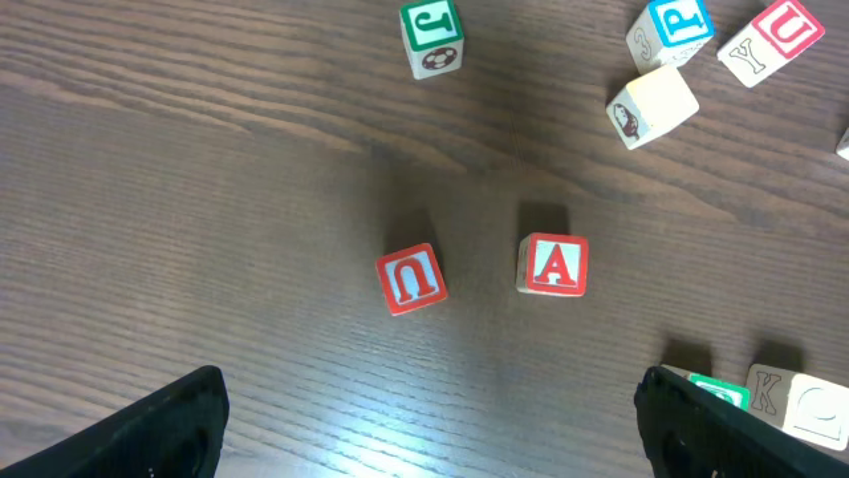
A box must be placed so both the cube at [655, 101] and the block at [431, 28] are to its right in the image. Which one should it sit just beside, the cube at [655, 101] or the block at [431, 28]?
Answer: the block
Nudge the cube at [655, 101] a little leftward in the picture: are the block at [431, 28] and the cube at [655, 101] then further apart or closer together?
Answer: closer together
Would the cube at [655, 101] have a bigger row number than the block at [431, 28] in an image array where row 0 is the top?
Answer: yes
